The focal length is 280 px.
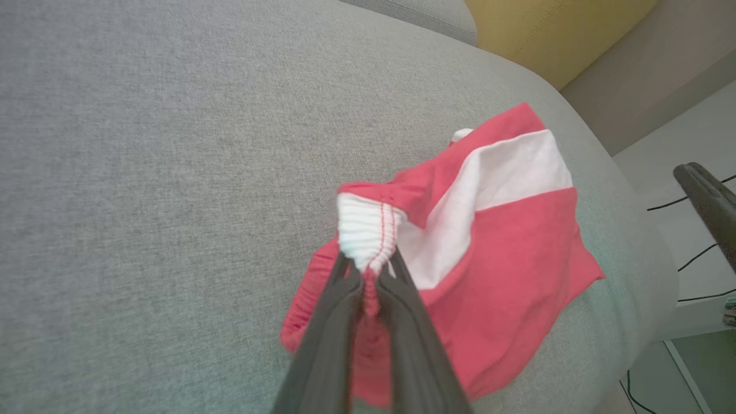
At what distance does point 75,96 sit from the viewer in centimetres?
12.6

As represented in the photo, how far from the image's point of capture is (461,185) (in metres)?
0.126

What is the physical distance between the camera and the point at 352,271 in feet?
0.276

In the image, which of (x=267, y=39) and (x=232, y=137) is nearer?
(x=232, y=137)

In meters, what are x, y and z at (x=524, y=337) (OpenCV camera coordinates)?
(0.077, 0.058, 0.136)

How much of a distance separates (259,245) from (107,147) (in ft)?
0.266

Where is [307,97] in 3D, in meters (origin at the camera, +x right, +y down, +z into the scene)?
(-0.041, -0.083, 0.190)

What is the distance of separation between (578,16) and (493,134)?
2.250 ft

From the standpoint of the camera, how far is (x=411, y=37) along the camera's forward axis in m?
0.330

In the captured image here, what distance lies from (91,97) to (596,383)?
1.243 feet

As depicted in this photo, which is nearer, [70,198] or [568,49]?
[70,198]

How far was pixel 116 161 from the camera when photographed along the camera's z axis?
12.2 centimetres

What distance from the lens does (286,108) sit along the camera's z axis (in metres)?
0.178

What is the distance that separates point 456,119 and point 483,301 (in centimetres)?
18.6

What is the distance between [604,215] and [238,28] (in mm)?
426

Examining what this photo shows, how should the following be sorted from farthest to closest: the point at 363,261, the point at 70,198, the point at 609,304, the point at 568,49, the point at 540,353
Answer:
the point at 568,49
the point at 609,304
the point at 540,353
the point at 70,198
the point at 363,261

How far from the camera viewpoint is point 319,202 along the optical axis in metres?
0.157

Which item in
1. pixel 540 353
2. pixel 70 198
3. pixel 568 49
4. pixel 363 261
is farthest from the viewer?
pixel 568 49

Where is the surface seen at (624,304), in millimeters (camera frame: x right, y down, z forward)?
(264, 88, 279)

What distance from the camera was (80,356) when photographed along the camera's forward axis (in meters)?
0.091

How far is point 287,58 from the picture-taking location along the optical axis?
0.202 m

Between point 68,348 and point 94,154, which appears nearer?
point 68,348
